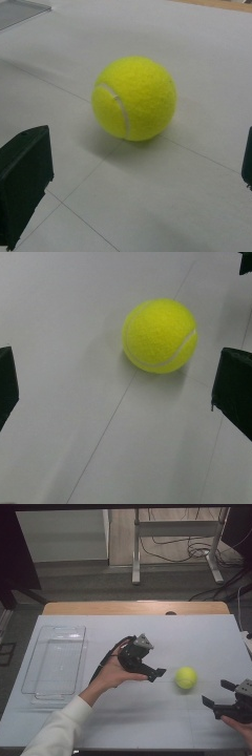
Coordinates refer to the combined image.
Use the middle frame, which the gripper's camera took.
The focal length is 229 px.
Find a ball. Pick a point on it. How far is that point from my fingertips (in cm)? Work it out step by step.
Where the fingertips would meet: at (110, 368), depth ≈ 10.8 cm
Ball: at (161, 335), depth ≈ 17.7 cm
Forward = object depth - fingertip depth = 17.7 - 10.8 = 6.9 cm
Right of the fingertips ≈ 4.2 cm
Down from the fingertips ≈ -2.9 cm
Distance = √(forward² + right² + down²) = √(6.9² + 4.2² + (-2.9)²) = 8.6 cm
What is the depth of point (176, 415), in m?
0.210
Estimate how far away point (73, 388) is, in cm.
21.1
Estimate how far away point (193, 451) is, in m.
0.196
